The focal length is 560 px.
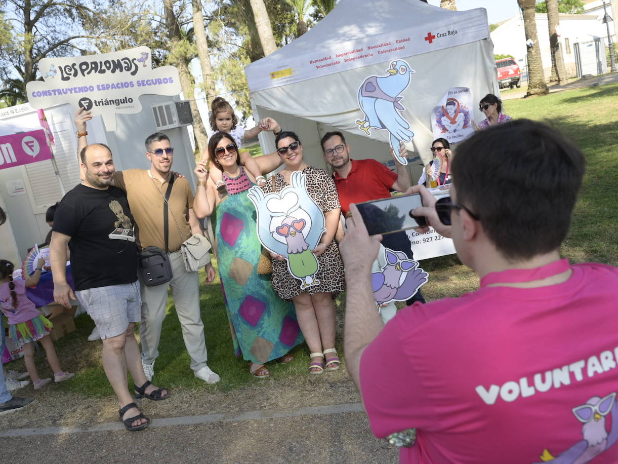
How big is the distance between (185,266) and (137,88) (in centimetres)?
218

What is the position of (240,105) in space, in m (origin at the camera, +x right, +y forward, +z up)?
(-3.06, 25.07, 5.63)

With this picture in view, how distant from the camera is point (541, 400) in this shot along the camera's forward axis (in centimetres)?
111

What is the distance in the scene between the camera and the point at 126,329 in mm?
4262

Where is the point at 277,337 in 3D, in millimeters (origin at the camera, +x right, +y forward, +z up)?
(-275, 4939, -919)

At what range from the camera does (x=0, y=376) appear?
4.94m

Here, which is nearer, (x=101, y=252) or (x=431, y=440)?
(x=431, y=440)

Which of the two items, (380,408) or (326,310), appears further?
(326,310)

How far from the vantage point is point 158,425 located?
428 centimetres

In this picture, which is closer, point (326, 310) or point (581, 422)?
point (581, 422)

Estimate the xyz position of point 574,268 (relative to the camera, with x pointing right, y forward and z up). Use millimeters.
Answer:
(588, 1246, -81)

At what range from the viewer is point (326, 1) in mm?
22809

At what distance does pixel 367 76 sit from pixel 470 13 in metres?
1.30

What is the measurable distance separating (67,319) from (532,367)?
23.1 feet

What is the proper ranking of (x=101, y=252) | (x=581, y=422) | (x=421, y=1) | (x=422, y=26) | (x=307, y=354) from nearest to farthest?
(x=581, y=422) < (x=101, y=252) < (x=307, y=354) < (x=422, y=26) < (x=421, y=1)

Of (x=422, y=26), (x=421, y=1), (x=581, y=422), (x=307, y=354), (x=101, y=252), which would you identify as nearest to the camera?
(x=581, y=422)

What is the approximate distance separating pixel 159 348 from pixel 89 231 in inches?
94.0

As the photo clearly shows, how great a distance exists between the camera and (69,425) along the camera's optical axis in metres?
4.57

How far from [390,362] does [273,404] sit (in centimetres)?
329

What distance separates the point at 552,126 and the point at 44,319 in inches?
220

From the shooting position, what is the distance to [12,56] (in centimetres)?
2097

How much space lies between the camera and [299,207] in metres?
4.48

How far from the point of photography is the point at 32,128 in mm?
7275
